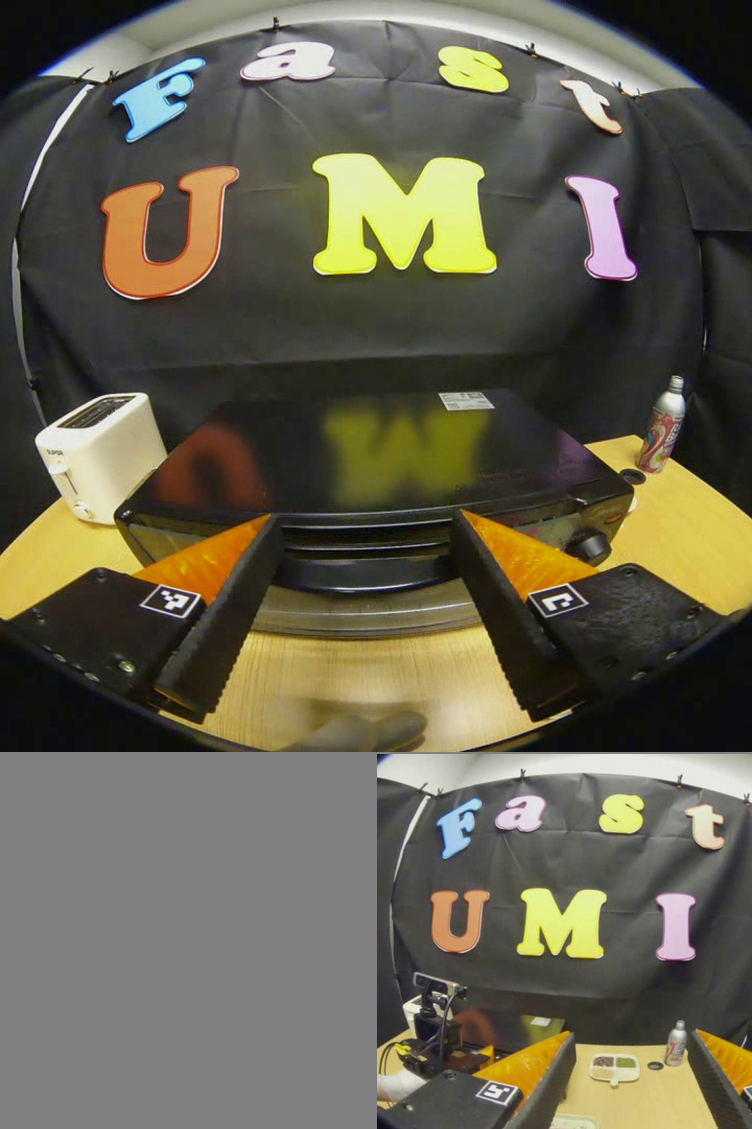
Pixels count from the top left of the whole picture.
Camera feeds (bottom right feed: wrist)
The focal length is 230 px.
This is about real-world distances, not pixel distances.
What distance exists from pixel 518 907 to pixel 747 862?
107.8 centimetres

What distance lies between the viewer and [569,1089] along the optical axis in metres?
0.528

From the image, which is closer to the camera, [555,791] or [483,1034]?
[483,1034]

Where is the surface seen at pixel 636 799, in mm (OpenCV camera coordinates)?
(288, -805, 876)

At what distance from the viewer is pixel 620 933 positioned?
0.874 m

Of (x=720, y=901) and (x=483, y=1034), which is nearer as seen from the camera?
(x=483, y=1034)

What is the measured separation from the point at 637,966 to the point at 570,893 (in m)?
0.435

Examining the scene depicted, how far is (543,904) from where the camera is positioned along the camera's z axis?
0.931 metres

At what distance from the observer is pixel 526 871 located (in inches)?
36.78

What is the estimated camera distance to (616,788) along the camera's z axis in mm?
894

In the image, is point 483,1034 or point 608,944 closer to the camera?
point 483,1034

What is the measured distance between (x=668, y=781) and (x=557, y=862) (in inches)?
31.86

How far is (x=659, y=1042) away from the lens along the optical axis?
0.835m

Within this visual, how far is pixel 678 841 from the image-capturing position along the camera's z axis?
83.3 centimetres

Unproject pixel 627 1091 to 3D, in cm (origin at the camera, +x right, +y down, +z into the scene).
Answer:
(14.2, 48.2, 49.4)

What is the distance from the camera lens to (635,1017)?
856mm

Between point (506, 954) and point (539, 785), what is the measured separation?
38.52 inches
